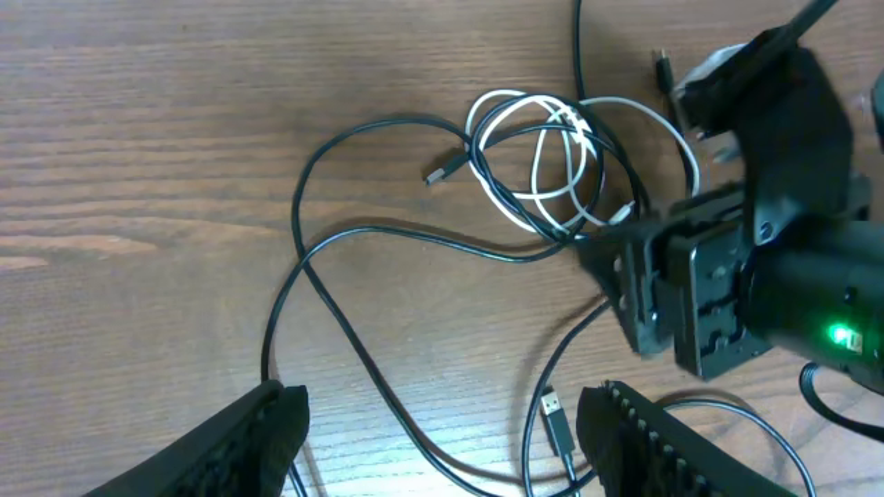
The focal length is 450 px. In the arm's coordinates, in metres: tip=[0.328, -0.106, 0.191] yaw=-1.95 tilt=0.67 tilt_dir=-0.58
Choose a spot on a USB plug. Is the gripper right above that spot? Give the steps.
USB plug: pixel (560, 417)
Where the gripper would land: (393, 361)
Gap right in the image ≈ 0.110 m
Gap up in the image ≈ -0.035 m
Image right, in the arm's axes = (cos(yaw), sin(yaw)) = (cos(-1.95), sin(-1.95)) = (-0.370, -0.929)
Image up, in the arm's axes = (-sin(yaw), cos(yaw)) = (0.929, -0.370)
Move = gap right * image right + gap up * image up = 0.110 * (-0.370, -0.929) + (-0.035) * (0.929, -0.370) = (-0.073, -0.089) m
Target = tip + move = (0.328, -0.106) + (-0.073, -0.089) = (0.255, -0.195) m
Distance to move = sqrt((-0.073)^2 + (-0.089)^2) = 0.115 m
Lined up (within 0.02 m)? 0.115 >= 0.02, so no
